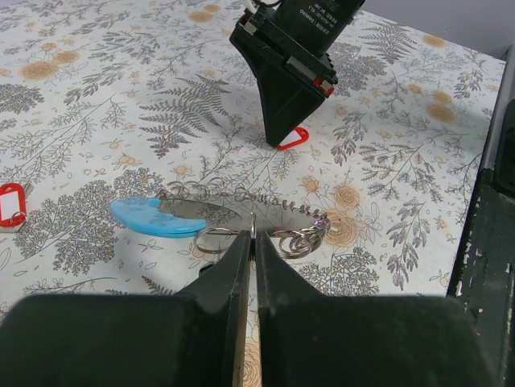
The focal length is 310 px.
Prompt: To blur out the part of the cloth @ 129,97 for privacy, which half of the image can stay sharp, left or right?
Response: right

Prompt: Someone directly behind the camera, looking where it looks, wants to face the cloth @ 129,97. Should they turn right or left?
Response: left

